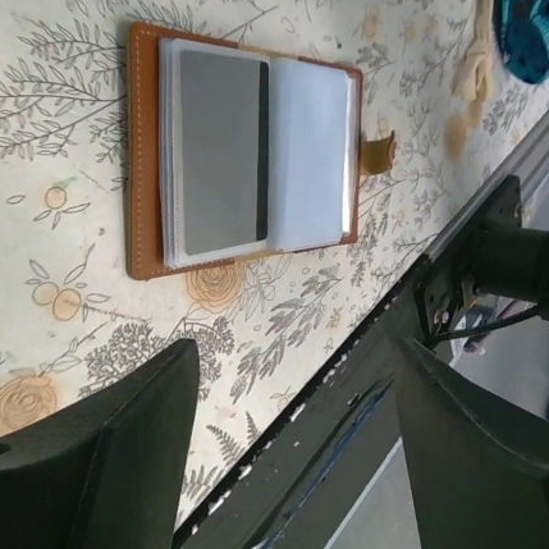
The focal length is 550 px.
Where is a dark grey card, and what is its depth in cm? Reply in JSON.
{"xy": [222, 105], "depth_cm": 24.2}
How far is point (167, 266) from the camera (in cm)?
24.4
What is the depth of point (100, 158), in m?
0.22
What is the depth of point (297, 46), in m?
0.29
